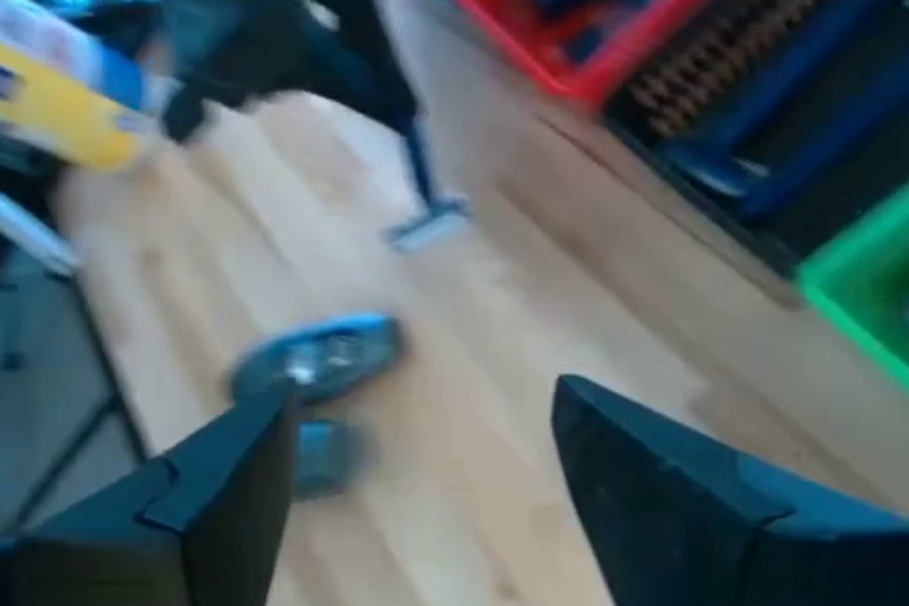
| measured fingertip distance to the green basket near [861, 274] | 0.191 metres |
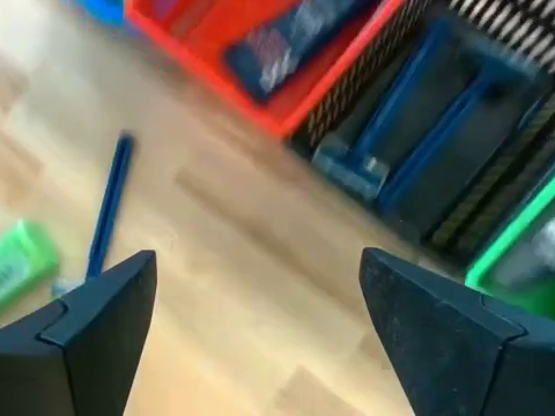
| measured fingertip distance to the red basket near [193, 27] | 0.201 metres |
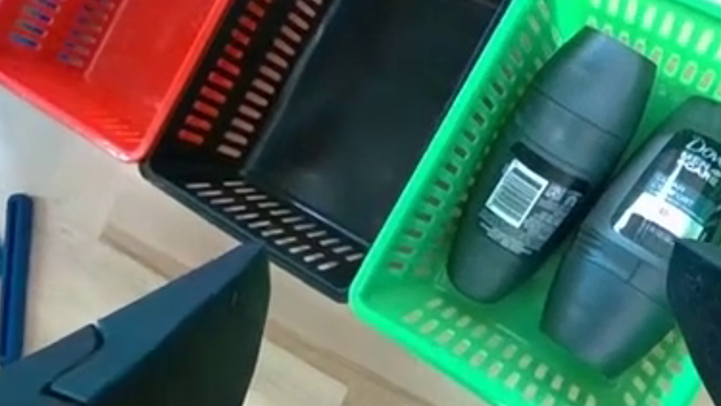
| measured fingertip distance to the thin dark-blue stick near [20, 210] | 0.316 metres |
